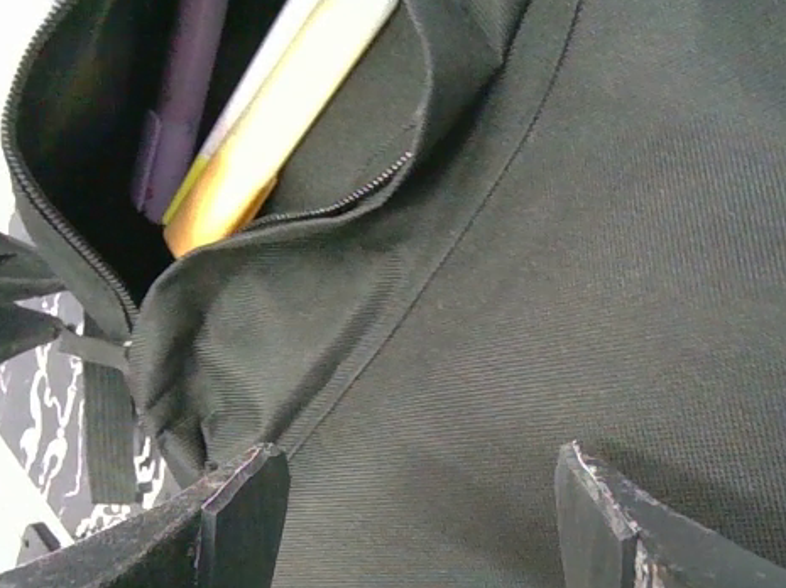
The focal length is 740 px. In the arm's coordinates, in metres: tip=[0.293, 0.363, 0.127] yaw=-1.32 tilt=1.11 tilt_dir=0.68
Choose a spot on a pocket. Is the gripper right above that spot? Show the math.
Pocket: pixel (88, 73)
Spot straight below the gripper: (528, 456)
Error right in the picture ≈ -0.137 m
Error up in the picture ≈ 0.125 m
Picture right, in the arm's axes = (cos(yaw), sin(yaw)) = (cos(-1.32), sin(-1.32)) = (0.248, -0.969)
Picture up, in the arm's axes = (-sin(yaw), cos(yaw)) = (0.969, 0.248)
Move = error right · picture right + error up · picture up = -0.137 · (0.248, -0.969) + 0.125 · (0.969, 0.248) = (0.087, 0.164) m
New position = tip + move = (0.293, 0.363) + (0.087, 0.164) = (0.380, 0.527) m
Distance to move = √(0.087² + 0.164²) = 0.186 m
Lined up (within 0.02 m)? 0.186 ≥ 0.02, so no
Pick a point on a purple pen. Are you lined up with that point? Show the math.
Purple pen: pixel (168, 130)
Spot straight below the gripper: (528, 456)
Error right in the picture ≈ -0.147 m
Error up in the picture ≈ 0.118 m
Picture right, in the arm's axes = (cos(yaw), sin(yaw)) = (cos(-1.32), sin(-1.32)) = (0.248, -0.969)
Picture up, in the arm's axes = (-sin(yaw), cos(yaw)) = (0.969, 0.248)
Move = error right · picture right + error up · picture up = -0.147 · (0.248, -0.969) + 0.118 · (0.969, 0.248) = (0.078, 0.172) m
New position = tip + move = (0.293, 0.363) + (0.078, 0.172) = (0.371, 0.535) m
Distance to move = √(0.078² + 0.172²) = 0.189 m
Lined up (within 0.02 m)? 0.189 ≥ 0.02, so no
